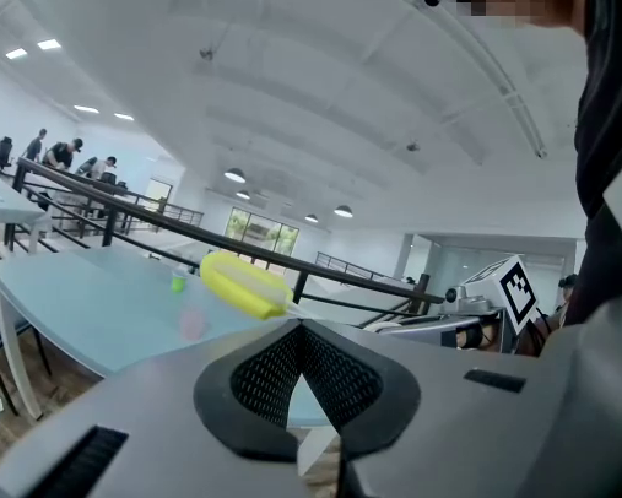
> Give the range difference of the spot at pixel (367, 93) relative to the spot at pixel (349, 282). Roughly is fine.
~0.9 metres
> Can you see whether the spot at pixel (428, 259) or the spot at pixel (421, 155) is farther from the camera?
the spot at pixel (428, 259)
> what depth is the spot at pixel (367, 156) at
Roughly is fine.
~4.0 metres
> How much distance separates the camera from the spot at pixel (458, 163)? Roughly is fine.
~3.1 metres
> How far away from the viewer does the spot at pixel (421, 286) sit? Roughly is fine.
~3.6 metres
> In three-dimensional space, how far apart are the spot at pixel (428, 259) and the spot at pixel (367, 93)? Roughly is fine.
~4.2 metres
